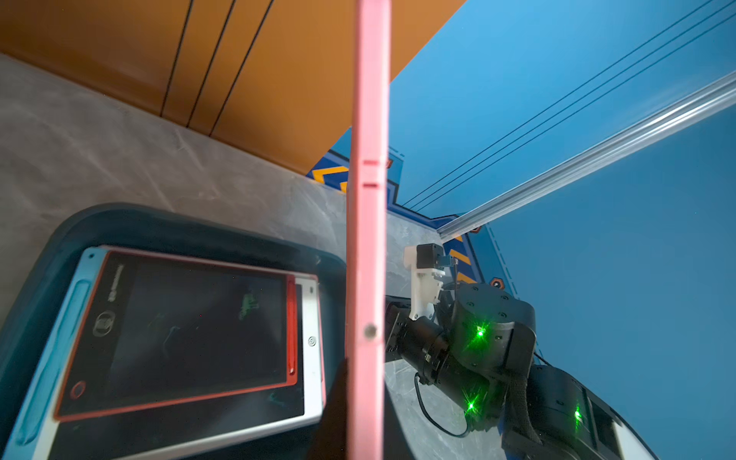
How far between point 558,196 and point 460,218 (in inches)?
11.03

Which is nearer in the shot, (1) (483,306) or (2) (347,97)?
(1) (483,306)

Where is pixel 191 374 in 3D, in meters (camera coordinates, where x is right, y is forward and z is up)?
(-0.184, 0.282, -0.152)

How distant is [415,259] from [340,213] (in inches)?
11.46

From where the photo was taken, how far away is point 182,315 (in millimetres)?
298

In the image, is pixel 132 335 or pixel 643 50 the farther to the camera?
pixel 643 50

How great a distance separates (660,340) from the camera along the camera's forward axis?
555 millimetres

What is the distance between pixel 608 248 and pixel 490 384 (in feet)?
2.106

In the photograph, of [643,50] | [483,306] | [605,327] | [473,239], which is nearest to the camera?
[483,306]

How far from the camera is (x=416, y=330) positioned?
317 mm

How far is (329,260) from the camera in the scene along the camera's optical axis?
0.439 m

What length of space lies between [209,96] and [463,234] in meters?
0.837

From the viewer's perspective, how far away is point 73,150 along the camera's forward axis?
312mm

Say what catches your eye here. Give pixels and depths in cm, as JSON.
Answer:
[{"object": "red-framed tablet", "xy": [191, 326], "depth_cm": 30.0}]

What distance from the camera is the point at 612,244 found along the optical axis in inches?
25.19

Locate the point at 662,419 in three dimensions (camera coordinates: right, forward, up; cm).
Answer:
(62.6, 53.2, -37.3)

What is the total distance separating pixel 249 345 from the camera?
332mm

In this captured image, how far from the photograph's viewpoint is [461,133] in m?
0.567
